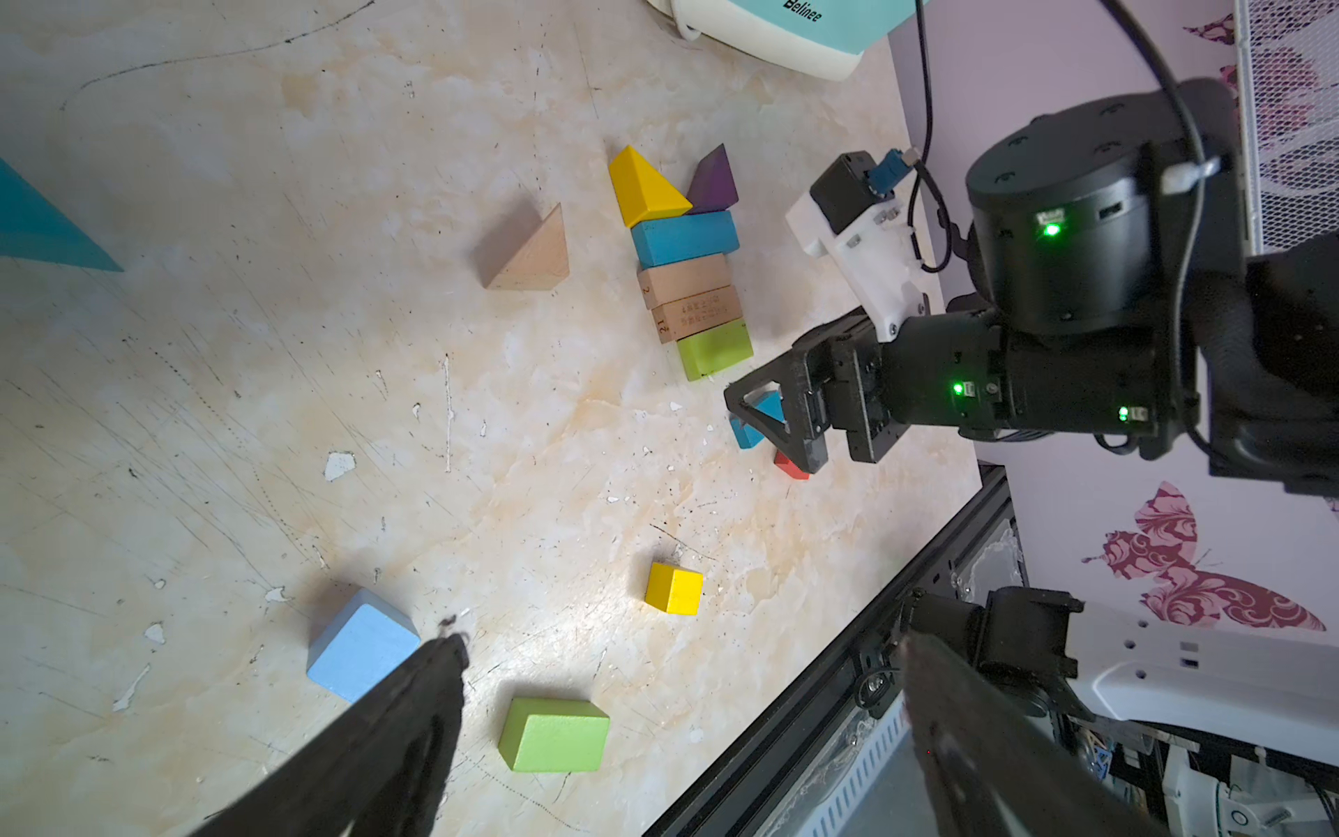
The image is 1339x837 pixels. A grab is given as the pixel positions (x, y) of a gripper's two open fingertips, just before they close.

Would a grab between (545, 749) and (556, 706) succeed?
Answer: No

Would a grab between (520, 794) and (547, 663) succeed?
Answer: Yes

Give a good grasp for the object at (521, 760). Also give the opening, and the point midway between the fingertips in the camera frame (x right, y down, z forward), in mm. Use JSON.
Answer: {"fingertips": [[536, 779], [563, 677]], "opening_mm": 47, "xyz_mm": [-68, 169, 259]}

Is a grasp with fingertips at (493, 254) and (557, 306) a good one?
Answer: Yes

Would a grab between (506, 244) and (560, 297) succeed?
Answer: Yes

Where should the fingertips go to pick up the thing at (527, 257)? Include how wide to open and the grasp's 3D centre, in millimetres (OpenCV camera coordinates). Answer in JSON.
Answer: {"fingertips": [[502, 235], [567, 300]], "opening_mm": 49, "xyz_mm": [-81, -73, 278]}

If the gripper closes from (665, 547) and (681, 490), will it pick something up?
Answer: No

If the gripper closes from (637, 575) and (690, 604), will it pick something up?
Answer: Yes

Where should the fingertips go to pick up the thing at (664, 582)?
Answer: [[660, 618], [674, 556]]

